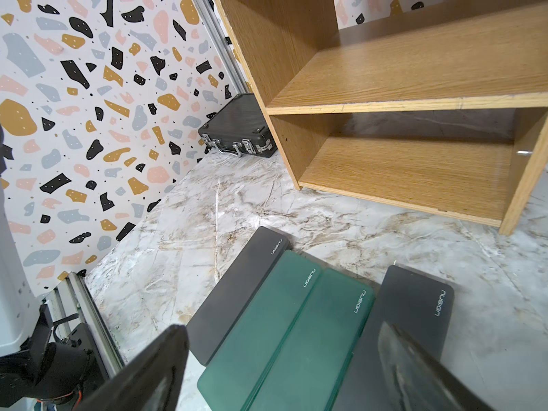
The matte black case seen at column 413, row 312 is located 206 millimetres from the end effector's fingertips.
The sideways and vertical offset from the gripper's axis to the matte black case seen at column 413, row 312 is 133 millimetres to the right and 115 millimetres down.
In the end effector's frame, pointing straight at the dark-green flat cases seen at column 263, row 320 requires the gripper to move down.
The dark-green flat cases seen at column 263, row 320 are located 223 millimetres from the end effector's fingertips.
